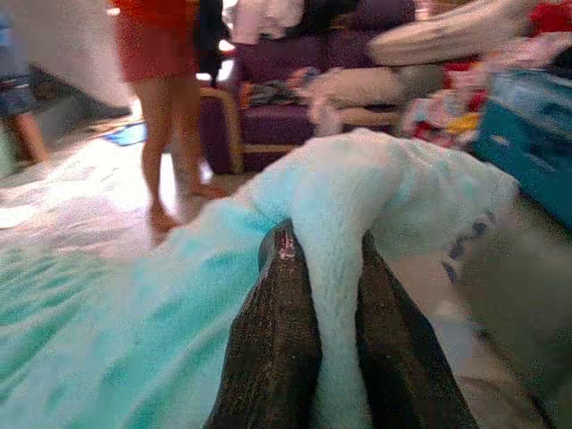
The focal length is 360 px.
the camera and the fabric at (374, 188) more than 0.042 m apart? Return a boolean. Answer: True
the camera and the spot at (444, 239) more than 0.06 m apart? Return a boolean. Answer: True
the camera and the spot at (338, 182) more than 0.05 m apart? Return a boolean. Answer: True
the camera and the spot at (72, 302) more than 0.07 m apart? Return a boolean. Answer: True
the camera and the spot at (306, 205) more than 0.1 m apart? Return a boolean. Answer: False
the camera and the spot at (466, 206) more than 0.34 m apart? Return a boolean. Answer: False
